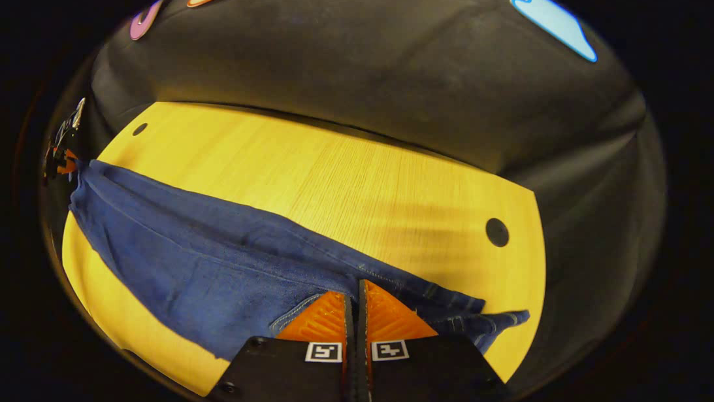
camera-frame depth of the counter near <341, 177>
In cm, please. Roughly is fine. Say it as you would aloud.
Twenty-six centimetres
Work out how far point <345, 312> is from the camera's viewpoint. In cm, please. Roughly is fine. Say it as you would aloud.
Ten centimetres
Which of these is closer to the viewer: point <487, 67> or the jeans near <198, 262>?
Point <487, 67>
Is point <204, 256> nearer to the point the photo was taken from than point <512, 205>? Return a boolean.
True
